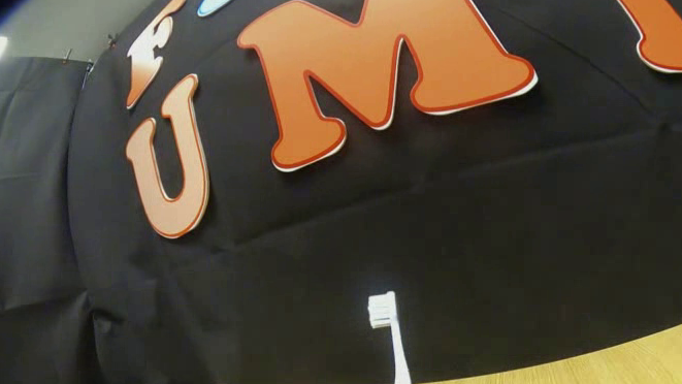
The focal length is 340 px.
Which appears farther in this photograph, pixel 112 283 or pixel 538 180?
pixel 112 283

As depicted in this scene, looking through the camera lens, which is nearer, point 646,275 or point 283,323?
point 646,275

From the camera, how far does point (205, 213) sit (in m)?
0.584

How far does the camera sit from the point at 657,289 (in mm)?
271

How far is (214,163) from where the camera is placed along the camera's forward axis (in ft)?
1.884

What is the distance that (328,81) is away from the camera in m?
0.473

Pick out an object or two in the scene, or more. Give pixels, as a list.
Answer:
- toothbrush (399, 360)

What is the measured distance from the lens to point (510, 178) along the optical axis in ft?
1.206

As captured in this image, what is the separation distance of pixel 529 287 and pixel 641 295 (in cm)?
15.9

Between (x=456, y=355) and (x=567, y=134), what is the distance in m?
0.355

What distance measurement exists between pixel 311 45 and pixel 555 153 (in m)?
0.384

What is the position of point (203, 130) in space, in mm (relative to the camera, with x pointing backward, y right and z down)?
(-589, -251, -142)

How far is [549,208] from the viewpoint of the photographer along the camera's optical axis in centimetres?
34.6

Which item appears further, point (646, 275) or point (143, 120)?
point (143, 120)

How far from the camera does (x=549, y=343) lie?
32.9 centimetres

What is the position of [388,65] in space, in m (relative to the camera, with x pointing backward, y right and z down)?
(-0.434, 0.056, -0.199)

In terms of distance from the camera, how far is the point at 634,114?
11.76 inches

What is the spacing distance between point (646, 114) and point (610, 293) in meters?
0.270
